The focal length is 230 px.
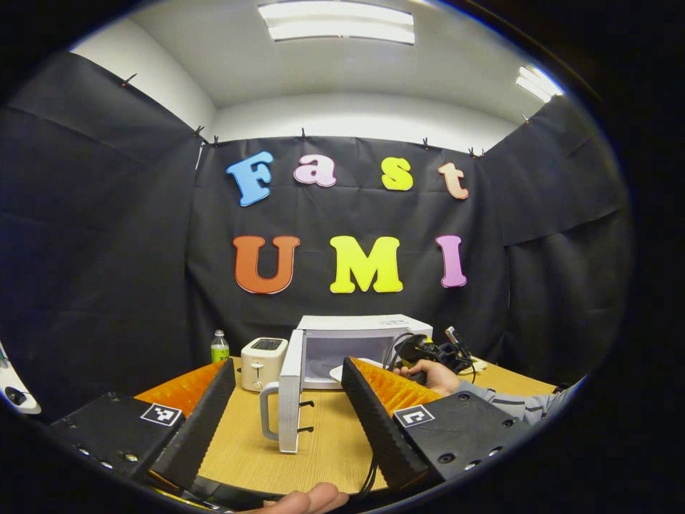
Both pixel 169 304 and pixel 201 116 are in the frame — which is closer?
pixel 169 304

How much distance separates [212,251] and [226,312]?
309mm

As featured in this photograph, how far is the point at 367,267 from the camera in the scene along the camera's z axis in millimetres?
1004

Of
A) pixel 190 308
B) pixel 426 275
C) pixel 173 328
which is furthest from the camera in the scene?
pixel 426 275

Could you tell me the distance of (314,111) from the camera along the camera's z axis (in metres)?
1.61

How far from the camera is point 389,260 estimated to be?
40.28 inches

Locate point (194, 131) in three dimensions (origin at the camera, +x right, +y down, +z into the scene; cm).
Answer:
(-75.1, -79.4, 86.4)

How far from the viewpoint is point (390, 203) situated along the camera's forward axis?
1102 millimetres

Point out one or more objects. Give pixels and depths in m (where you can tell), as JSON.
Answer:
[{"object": "microwave", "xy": [366, 335], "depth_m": 0.560}, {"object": "bench", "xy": [305, 450]}, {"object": "door", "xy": [290, 400], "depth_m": 0.242}]

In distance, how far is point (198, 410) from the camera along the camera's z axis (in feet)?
0.21

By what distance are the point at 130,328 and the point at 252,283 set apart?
0.56 m

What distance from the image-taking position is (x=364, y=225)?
1.06 meters

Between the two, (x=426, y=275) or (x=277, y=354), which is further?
(x=426, y=275)

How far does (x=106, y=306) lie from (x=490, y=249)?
170.6 centimetres

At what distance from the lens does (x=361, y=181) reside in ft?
3.66

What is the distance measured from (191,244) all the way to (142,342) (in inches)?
20.85

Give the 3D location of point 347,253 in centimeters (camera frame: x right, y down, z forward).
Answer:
(2.1, -1.6, 101.0)

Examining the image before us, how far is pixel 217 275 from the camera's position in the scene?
861 mm
